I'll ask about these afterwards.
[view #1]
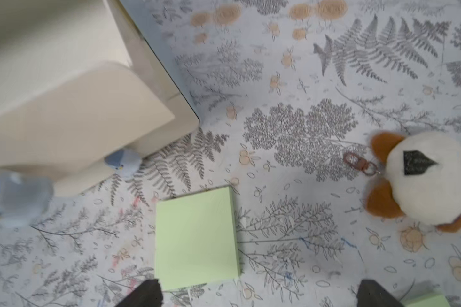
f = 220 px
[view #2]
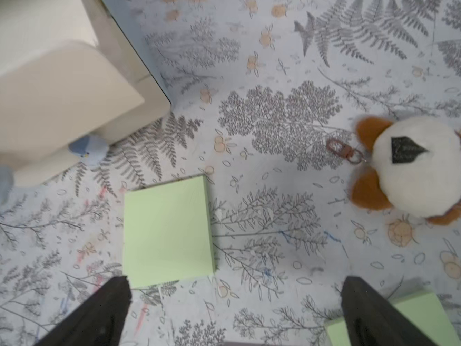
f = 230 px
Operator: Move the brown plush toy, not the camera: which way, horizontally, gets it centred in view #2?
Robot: left
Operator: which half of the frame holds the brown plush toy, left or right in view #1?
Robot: right
